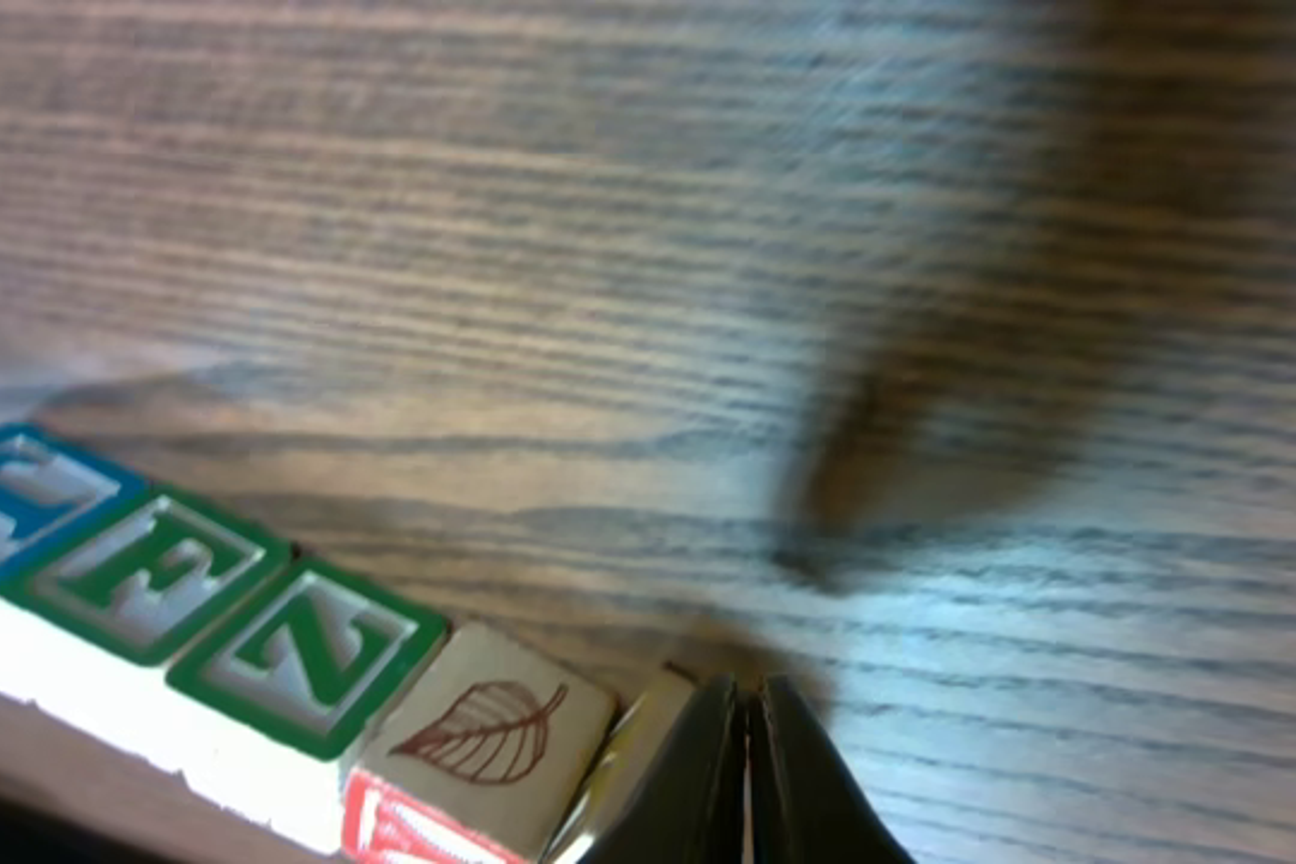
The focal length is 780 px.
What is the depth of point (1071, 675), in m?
0.10
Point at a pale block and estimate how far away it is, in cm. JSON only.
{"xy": [478, 754], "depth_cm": 11.8}
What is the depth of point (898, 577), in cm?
10.1
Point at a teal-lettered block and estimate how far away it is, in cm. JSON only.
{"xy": [54, 488], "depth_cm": 13.2}
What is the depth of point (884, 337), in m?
0.08
